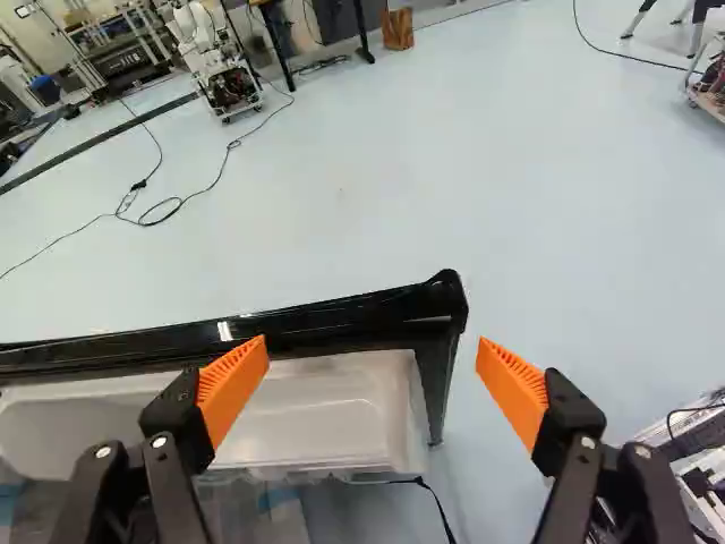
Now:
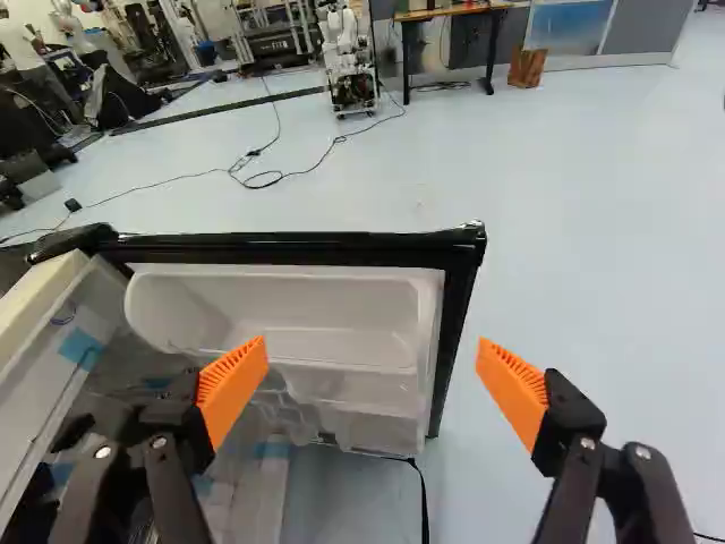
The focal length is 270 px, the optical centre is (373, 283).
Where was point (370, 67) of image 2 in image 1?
[241, 59]
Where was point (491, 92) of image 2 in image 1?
[372, 60]
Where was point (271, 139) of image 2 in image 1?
[154, 165]
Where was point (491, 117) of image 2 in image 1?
[378, 87]
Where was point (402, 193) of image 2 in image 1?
[320, 183]
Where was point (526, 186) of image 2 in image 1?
[434, 144]
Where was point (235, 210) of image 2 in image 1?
[139, 255]
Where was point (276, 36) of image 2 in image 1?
[124, 51]
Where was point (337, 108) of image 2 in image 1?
[219, 111]
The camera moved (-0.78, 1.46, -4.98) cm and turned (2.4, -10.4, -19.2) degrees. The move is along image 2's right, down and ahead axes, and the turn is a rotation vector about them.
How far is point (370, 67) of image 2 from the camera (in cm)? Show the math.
In image 1: (241, 59)
Lens distortion: small
With the camera's turn undone = (241, 59) rotated by (-2.4, 10.4, 19.2) degrees = (371, 66)
Disparity in x = 371 − 370 = 1 px, too small to triangulate
Depth by eye ≈ 262.3 cm
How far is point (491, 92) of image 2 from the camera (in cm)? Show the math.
In image 1: (372, 60)
Lens distortion: small
With the camera's turn undone = (372, 60) rotated by (-2.4, 10.4, 19.2) degrees = (493, 90)
Disparity in x = 493 − 491 = 2 px, too small to triangulate
Depth by eye ≈ 285.6 cm
